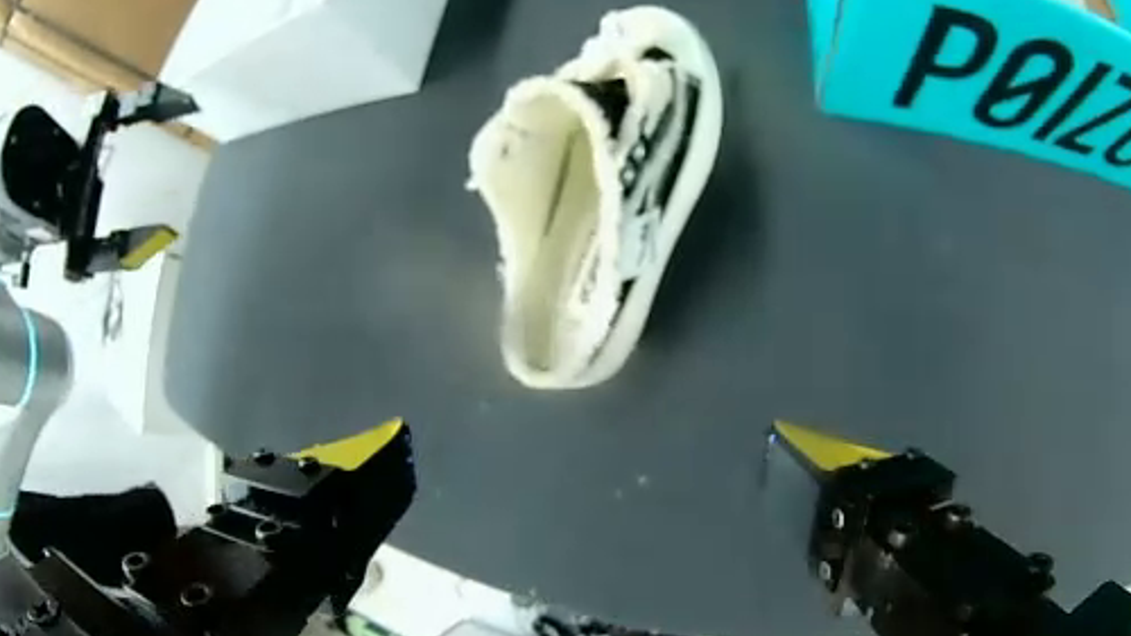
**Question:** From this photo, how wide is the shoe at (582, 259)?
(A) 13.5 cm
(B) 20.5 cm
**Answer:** (A)

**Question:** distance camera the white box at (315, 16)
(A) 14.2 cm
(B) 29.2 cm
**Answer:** (B)

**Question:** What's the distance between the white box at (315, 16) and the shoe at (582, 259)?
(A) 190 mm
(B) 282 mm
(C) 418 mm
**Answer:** (B)

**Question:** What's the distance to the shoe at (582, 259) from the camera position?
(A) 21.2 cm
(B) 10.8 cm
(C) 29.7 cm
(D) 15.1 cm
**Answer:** (C)

